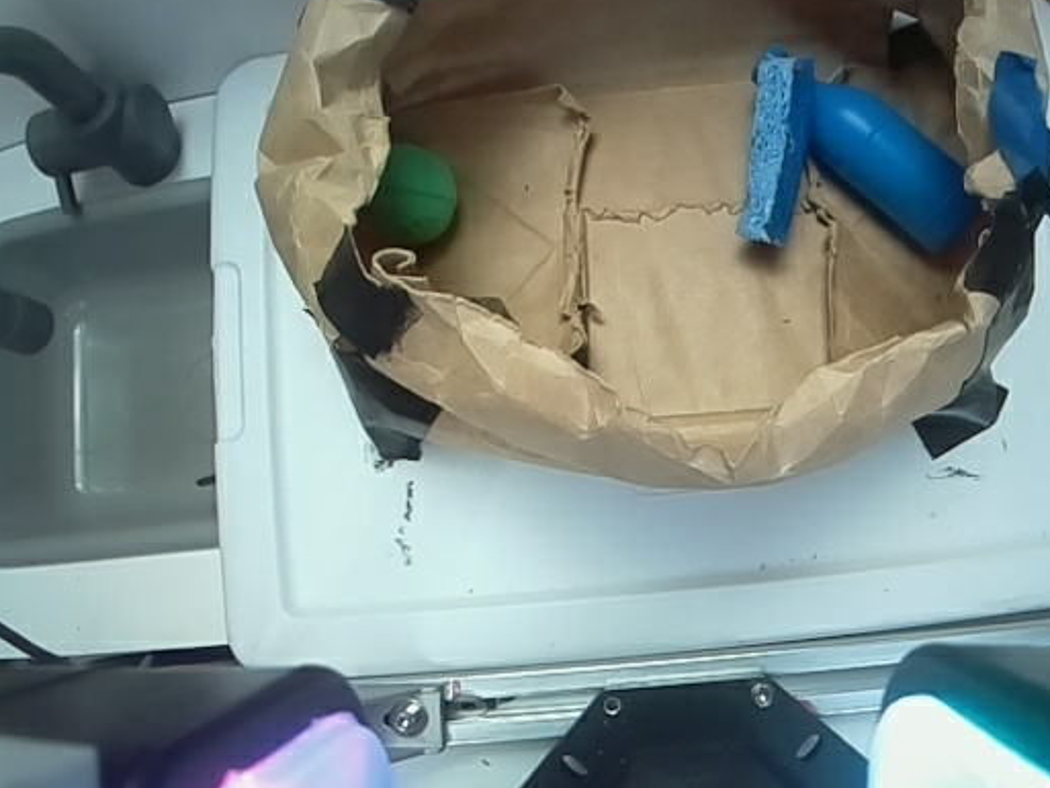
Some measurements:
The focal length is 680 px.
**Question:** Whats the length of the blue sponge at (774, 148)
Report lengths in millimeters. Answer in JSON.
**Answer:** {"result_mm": 72}

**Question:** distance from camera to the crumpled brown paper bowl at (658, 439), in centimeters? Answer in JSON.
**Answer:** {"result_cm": 15.9}

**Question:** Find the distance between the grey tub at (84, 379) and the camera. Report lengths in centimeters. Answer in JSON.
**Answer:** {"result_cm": 36.0}

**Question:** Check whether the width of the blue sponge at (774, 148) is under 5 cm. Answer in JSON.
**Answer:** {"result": true}

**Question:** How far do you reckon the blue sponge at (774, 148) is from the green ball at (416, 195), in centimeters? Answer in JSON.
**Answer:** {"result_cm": 14.1}

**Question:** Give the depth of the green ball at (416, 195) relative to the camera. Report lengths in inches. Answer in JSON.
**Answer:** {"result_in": 10.4}

